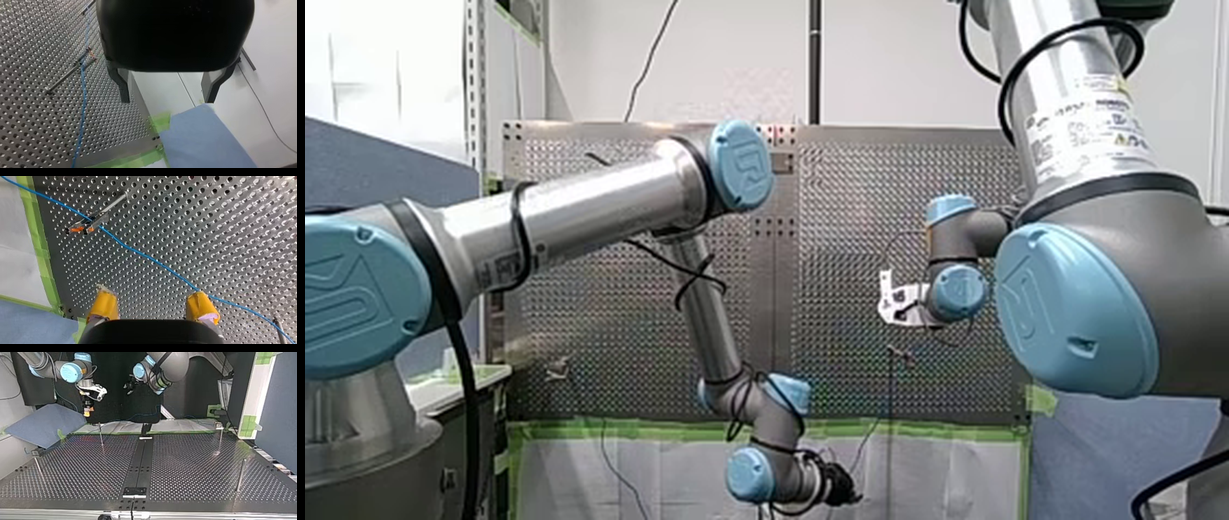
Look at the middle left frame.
estimated depth of the post at pixel (91, 220) - 11.7in
the point at (269, 188) camera range - 12.9in
depth reading for the point at (54, 207) - 17.9in
depth reading for the point at (22, 331) - 31.5in
estimated depth of the point at (119, 203) - 16.0in
